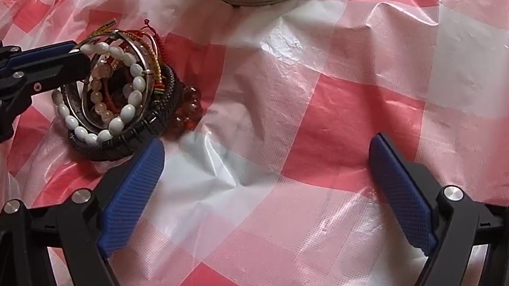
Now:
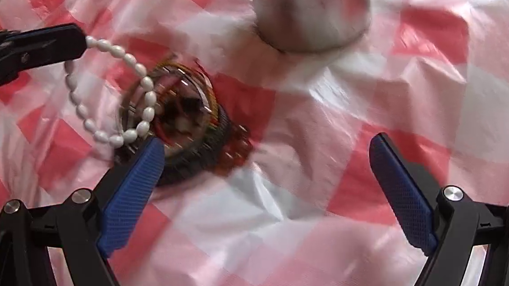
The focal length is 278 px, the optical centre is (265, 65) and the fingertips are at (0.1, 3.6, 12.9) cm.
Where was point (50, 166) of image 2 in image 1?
[16, 150]
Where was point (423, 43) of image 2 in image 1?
out of view
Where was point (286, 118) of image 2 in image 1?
[235, 74]
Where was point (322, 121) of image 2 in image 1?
[273, 74]
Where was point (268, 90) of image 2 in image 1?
[218, 46]
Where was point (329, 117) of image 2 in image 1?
[281, 70]
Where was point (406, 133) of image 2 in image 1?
[370, 86]
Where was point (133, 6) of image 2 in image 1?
out of view
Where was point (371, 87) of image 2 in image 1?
[328, 34]
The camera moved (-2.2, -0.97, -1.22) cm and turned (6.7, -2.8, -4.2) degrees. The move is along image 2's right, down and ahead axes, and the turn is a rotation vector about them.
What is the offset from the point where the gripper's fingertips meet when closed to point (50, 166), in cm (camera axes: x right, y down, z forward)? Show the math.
In image 1: (16, 150)
Lens distortion: too large to triangulate
Depth by eye ≈ 14.9 cm
Right of the camera ≈ -16.0 cm
Down from the camera ≈ 7.5 cm
From the fingertips = (right, down, depth) - fingertips = (-16.0, 7.5, 14.9) - (0.1, 3.6, 12.9) = (-16.1, 3.9, 2.0) cm
Would closing now pinch that exact spot? no
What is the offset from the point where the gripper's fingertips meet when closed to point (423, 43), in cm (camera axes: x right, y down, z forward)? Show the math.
In image 1: out of view, so can't triangulate
Depth by eye ≈ 17.0 cm
Right of the camera ≈ 10.9 cm
Down from the camera ≈ -1.6 cm
From the fingertips = (right, down, depth) - fingertips = (10.9, -1.6, 17.0) - (0.1, 3.6, 12.9) = (10.8, -5.2, 4.1) cm
Would closing now pinch that exact spot? no
